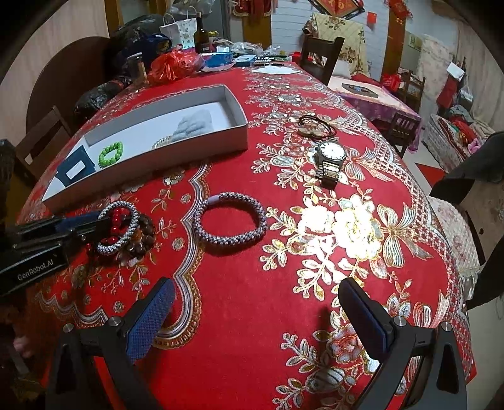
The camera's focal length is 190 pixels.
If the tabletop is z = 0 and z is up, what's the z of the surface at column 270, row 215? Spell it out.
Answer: Zero centimetres.
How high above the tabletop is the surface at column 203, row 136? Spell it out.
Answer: Three centimetres.
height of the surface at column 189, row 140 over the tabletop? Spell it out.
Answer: Three centimetres.
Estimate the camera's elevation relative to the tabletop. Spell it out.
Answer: Thirteen centimetres.
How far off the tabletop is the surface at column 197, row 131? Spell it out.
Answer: Four centimetres.
